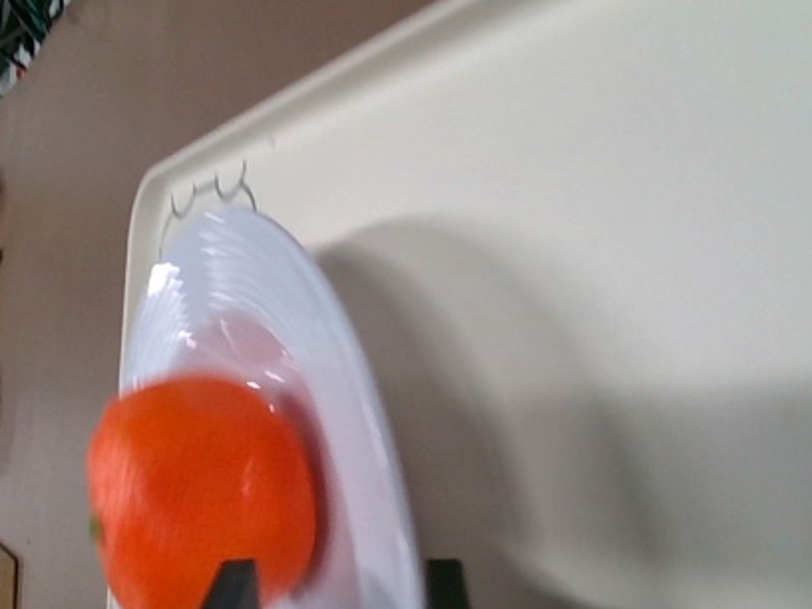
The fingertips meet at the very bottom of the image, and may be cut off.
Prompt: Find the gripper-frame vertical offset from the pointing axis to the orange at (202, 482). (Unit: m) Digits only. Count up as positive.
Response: 0.014

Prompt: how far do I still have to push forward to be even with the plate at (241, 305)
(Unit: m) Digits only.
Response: 0.069

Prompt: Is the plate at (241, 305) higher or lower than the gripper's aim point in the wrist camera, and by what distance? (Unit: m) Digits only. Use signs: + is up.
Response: 0.056

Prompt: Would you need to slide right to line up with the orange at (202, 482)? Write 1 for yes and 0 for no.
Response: 0

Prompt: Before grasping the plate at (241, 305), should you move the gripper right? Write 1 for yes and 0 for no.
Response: 0

